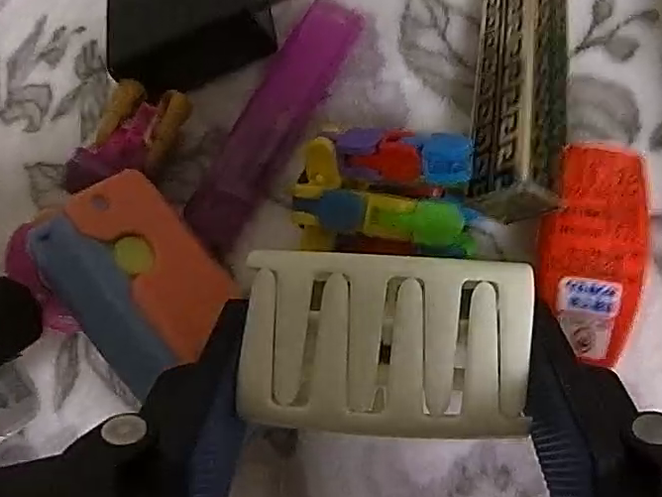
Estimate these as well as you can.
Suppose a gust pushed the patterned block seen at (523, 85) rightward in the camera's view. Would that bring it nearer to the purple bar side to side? No.
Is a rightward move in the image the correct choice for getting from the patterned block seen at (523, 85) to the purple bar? No.
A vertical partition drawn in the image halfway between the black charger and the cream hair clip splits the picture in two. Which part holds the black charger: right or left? Left.
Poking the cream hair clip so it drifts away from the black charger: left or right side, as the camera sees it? Left.
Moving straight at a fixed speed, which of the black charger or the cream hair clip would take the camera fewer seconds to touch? The cream hair clip.
